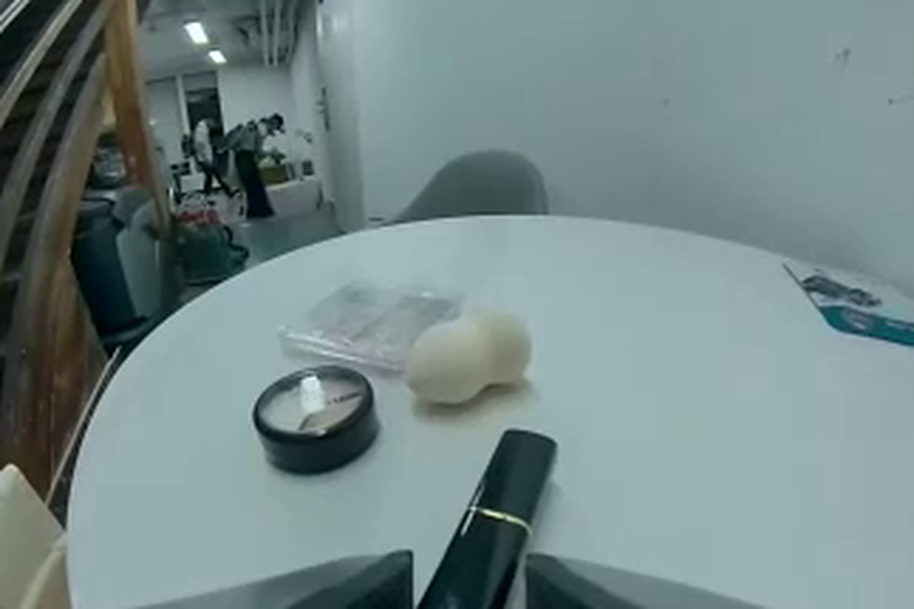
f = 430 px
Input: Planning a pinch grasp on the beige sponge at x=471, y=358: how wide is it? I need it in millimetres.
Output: Approximately 34 mm.
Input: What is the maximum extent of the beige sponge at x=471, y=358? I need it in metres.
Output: Approximately 0.056 m.
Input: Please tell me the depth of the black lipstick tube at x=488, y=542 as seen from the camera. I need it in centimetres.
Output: Approximately 11.4 cm.
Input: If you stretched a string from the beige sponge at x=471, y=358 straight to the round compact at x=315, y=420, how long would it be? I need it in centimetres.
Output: Approximately 6.7 cm.
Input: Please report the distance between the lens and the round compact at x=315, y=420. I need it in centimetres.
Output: Approximately 15.8 cm.
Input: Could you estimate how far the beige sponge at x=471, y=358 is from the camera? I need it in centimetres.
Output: Approximately 17.8 cm.
